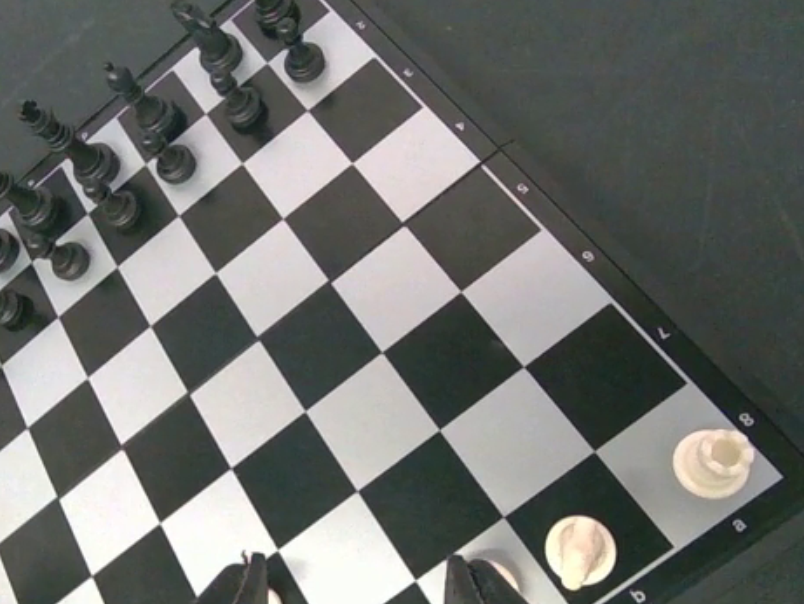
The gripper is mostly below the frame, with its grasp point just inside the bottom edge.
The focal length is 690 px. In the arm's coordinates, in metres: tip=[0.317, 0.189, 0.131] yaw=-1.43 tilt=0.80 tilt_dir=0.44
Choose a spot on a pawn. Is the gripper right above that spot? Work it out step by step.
Pawn: pixel (306, 61)
Spot straight below the gripper: (469, 586)
Error right in the picture: about -0.047 m
Error up in the picture: about 0.185 m
Picture right, in the arm's axes = (cos(yaw), sin(yaw)) = (cos(-1.43), sin(-1.43)) = (0.140, -0.990)
Picture up, in the arm's axes = (-sin(yaw), cos(yaw)) = (0.990, 0.140)
Move = error right * picture right + error up * picture up = -0.047 * (0.140, -0.990) + 0.185 * (0.990, 0.140) = (0.177, 0.072) m
Goal = tip + move = (0.317, 0.189) + (0.177, 0.072) = (0.494, 0.261) m
Length of the move = sqrt(0.177^2 + 0.072^2) = 0.191 m
Lined up (within 0.02 m)? 0.191 >= 0.02, so no
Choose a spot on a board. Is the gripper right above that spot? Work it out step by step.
Board: pixel (356, 362)
Spot straight below the gripper: (469, 586)
Error right in the picture: about -0.033 m
Error up in the picture: about 0.069 m
Picture right, in the arm's axes = (cos(yaw), sin(yaw)) = (cos(-1.43), sin(-1.43)) = (0.140, -0.990)
Picture up, in the arm's axes = (-sin(yaw), cos(yaw)) = (0.990, 0.140)
Move = error right * picture right + error up * picture up = -0.033 * (0.140, -0.990) + 0.069 * (0.990, 0.140) = (0.064, 0.042) m
Goal = tip + move = (0.317, 0.189) + (0.064, 0.042) = (0.381, 0.231) m
Length of the move = sqrt(0.064^2 + 0.042^2) = 0.077 m
Lined up (within 0.02 m)? 0.077 >= 0.02, so no
